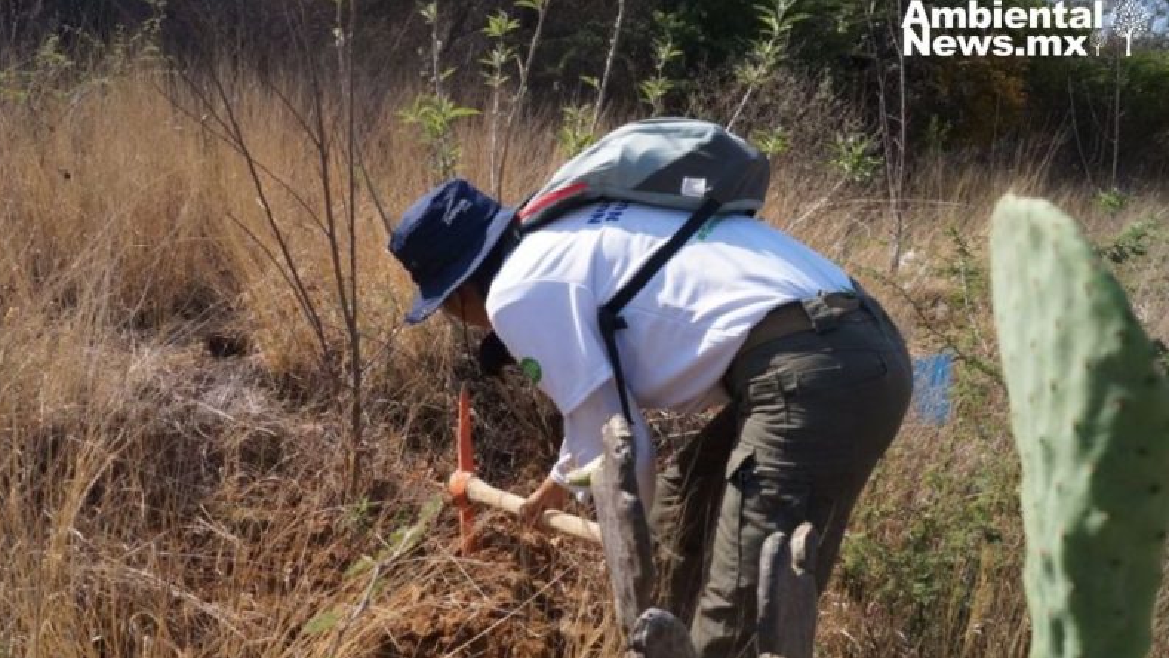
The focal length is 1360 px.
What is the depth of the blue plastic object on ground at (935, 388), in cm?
365.4
